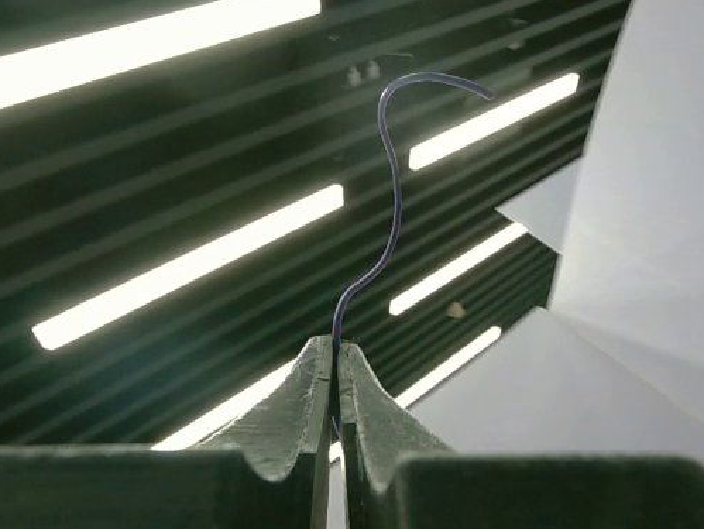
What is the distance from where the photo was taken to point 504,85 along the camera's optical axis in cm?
259.7

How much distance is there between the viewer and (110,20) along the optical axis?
133.5 centimetres

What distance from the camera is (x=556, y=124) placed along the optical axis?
3.085 metres

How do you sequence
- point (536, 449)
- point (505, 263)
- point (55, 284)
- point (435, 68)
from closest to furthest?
point (536, 449), point (55, 284), point (435, 68), point (505, 263)

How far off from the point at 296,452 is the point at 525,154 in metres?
3.199

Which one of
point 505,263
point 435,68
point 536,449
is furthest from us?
point 505,263

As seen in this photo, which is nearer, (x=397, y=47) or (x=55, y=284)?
(x=55, y=284)

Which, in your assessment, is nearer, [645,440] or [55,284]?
[645,440]

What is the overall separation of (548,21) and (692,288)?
85.20 inches

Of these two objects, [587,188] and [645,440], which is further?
[645,440]

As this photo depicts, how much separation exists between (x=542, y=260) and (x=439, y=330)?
102.9 cm

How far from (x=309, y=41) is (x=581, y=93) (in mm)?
1945

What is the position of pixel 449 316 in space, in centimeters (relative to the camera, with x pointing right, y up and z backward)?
(60.9, -32.8, -347.6)

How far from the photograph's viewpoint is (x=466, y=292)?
344.5 cm

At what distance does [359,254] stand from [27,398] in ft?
4.601

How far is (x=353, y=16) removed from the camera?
1.774 metres

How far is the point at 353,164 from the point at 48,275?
1149 mm

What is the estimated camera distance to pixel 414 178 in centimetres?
249.9

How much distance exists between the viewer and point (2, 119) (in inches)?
50.71

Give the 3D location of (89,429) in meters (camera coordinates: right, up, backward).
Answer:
(-0.965, -0.606, -1.984)

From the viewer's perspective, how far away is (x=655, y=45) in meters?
0.564

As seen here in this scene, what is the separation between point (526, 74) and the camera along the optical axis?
8.837 feet

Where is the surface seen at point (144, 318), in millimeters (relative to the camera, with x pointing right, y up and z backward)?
(-723, -187, -1908)
